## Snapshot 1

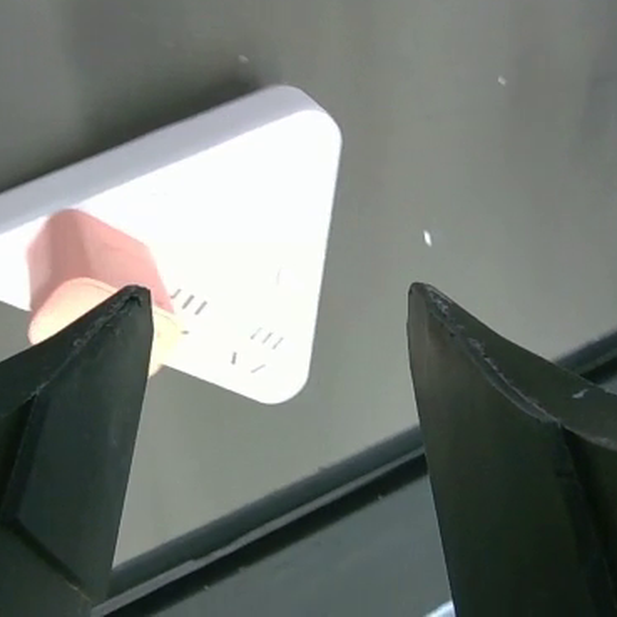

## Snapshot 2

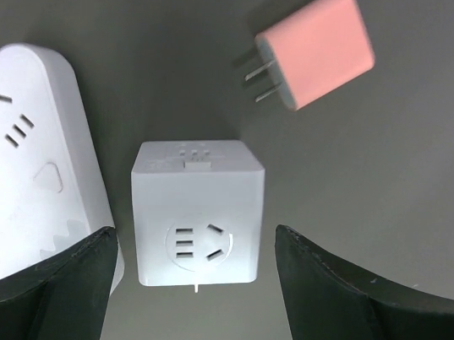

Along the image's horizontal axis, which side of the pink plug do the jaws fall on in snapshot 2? left
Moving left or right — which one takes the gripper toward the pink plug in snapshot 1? left
